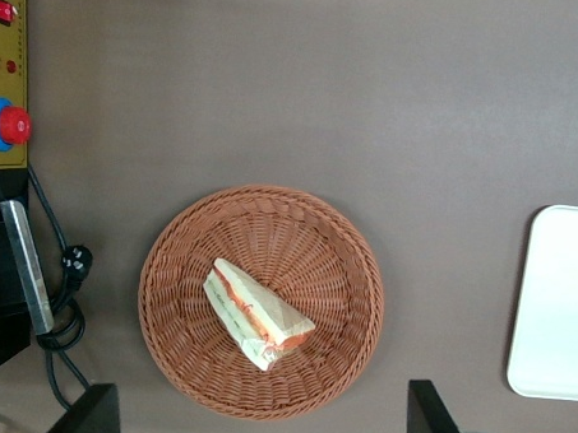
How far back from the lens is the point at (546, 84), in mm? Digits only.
599
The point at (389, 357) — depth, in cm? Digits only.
65.5
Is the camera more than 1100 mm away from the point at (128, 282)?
Nope.
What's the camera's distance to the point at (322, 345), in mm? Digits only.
641
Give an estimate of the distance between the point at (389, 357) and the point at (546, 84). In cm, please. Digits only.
40.7
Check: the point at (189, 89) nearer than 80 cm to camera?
Yep.
